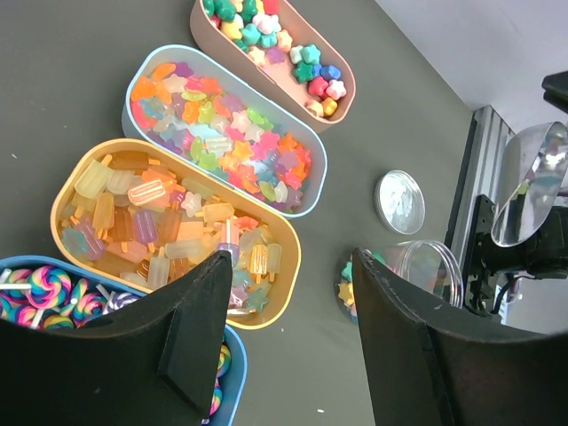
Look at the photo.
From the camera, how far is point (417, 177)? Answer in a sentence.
As far as I can tell, point (417, 177) is 0.504 metres from the camera.
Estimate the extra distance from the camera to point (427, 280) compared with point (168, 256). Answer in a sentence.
The distance from the camera to point (427, 280) exceeds that to point (168, 256) by 0.095 metres.
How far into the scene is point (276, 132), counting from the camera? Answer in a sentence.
As far as I can tell, point (276, 132) is 0.358 metres from the camera.
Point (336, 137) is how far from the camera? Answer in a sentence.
The distance from the camera to point (336, 137) is 0.432 metres.
